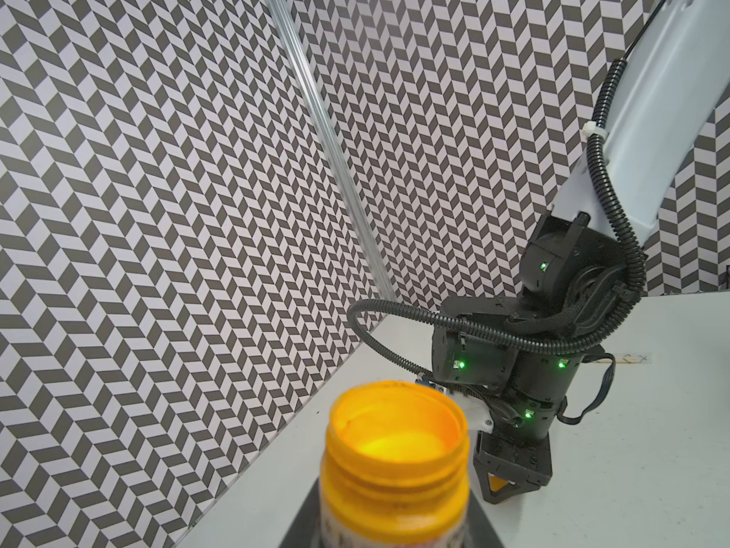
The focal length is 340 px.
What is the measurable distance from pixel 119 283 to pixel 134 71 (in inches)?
12.33

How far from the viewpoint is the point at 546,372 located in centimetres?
27.5

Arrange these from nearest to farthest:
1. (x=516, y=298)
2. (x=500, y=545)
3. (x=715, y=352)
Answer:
(x=500, y=545)
(x=516, y=298)
(x=715, y=352)

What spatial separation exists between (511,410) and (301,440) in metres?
0.421

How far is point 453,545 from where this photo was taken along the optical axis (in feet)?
0.211

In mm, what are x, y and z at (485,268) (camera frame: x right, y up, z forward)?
(280, 9, 775)

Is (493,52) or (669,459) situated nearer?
(669,459)

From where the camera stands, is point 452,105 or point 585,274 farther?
point 452,105

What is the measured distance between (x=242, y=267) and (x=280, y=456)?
12.88 inches

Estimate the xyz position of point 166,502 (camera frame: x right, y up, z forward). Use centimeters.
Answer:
(-31.1, -33.6, 52.0)

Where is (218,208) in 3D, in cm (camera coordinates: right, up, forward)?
(-26.5, 10.9, 62.8)

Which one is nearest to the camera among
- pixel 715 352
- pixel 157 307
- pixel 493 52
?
pixel 715 352

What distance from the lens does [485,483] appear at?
1.155 feet

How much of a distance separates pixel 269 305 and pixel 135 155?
320 mm

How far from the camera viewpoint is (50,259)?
45.8 centimetres

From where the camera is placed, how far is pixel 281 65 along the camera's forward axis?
76.3 centimetres

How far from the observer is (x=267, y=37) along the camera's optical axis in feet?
2.431

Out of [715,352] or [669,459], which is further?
[715,352]

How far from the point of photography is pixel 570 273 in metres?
0.244

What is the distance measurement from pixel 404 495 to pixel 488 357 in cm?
22.7

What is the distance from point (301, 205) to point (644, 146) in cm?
63.7

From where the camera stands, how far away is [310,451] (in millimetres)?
557

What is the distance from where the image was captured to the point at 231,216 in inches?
25.40
